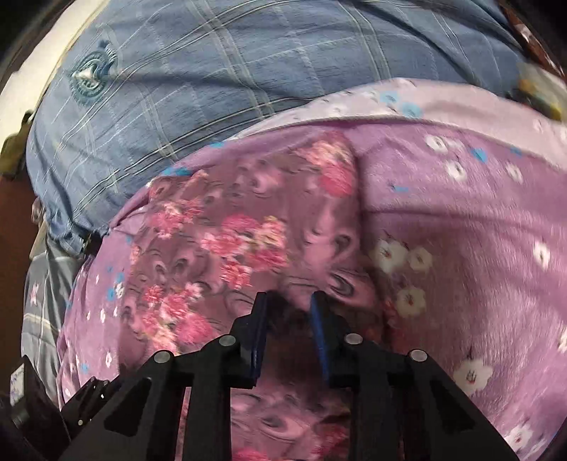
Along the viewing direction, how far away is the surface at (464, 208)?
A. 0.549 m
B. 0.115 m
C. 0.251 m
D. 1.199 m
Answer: B
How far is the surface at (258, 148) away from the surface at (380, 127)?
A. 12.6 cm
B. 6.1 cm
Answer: A
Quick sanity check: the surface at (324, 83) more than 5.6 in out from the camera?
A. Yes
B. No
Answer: A
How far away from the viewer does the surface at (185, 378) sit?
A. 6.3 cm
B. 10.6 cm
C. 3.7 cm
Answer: A
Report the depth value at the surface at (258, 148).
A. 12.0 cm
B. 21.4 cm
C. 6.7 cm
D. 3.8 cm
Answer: B
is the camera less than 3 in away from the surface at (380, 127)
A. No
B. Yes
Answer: A
